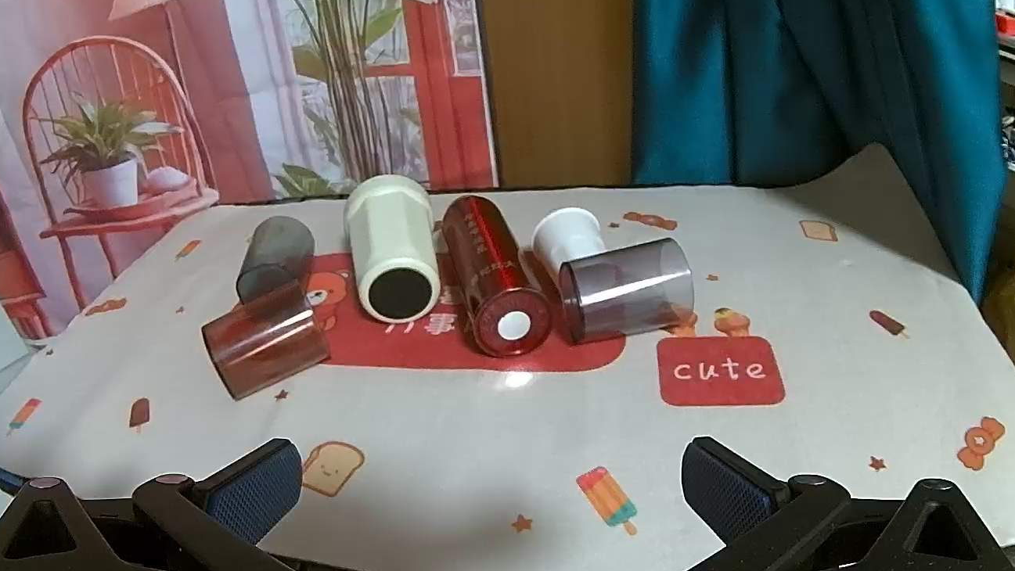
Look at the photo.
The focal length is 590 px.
Q: If this image were split down the middle into two tiles, which tile would lack the smoky grey cup located at (x=275, y=256), left or right?
A: right
Q: Sweeping across the picture rightward, which of the smoky grey cup located at (x=275, y=256) or the small white cup located at (x=567, y=238) gets touched last?
A: the small white cup
Q: In a pixel editor, which arrow, left or right, would you hold to drag a marker placed on the small white cup located at (x=567, y=238) over to the pale green cup located at (x=393, y=257)?
A: left
